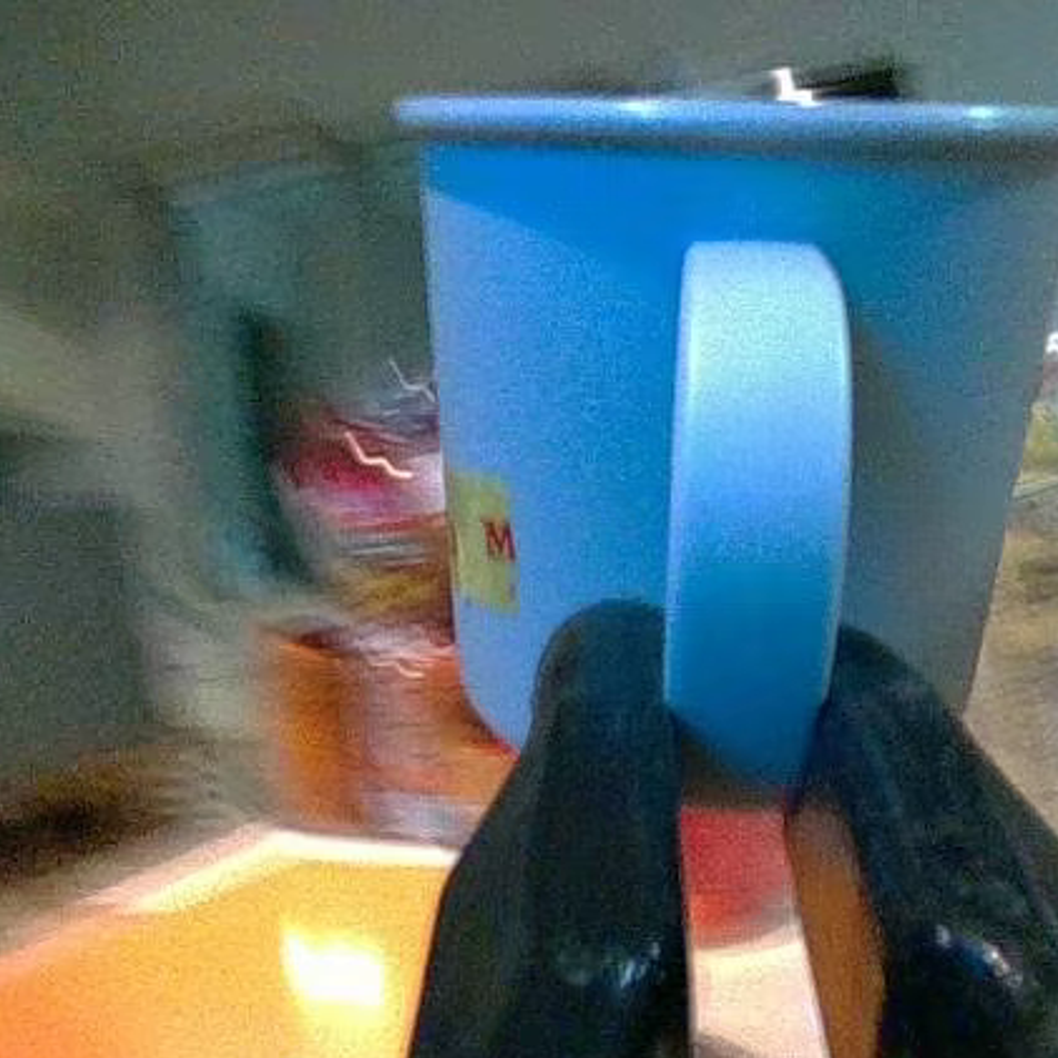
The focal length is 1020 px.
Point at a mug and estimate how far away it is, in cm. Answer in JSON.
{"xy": [737, 327], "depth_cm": 7.9}
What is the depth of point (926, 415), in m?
0.10
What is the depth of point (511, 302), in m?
0.11
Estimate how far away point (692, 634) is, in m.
0.08
